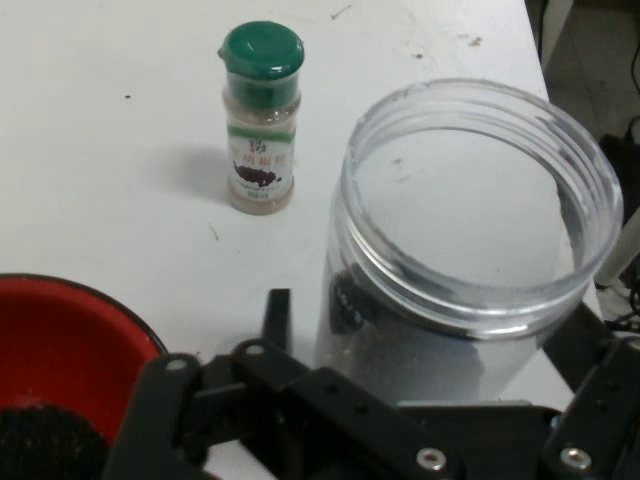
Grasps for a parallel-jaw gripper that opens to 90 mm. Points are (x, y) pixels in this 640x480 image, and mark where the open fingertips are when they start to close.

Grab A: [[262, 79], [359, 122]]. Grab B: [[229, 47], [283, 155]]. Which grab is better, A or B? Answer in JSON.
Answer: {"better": "B", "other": "finger_hits_object"}

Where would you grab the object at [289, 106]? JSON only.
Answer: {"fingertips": [[198, 97], [325, 97]]}

